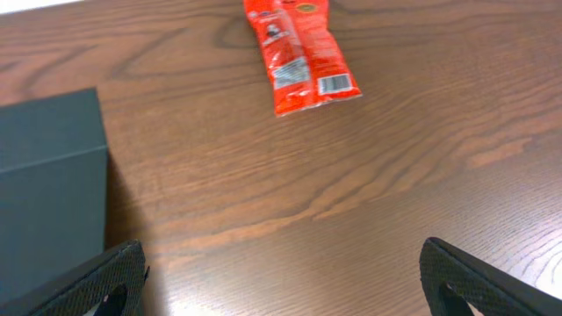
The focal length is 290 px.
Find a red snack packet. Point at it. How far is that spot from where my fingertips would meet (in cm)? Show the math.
Where the fingertips would meet: at (277, 261), depth ≈ 9.5 cm
Red snack packet: at (311, 77), depth ≈ 34.7 cm
Ahead = object depth - fingertip depth = 34.7 - 9.5 = 25.2 cm
Right of the fingertips ≈ 4.0 cm
Down from the fingertips ≈ -13.1 cm
Straight-line distance = √(ahead² + right² + down²) = √(25.2² + 4.0² + (-13.1)²) = 28.7 cm
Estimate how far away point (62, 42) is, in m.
0.35
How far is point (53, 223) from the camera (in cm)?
28.7
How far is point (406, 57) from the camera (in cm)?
40.6
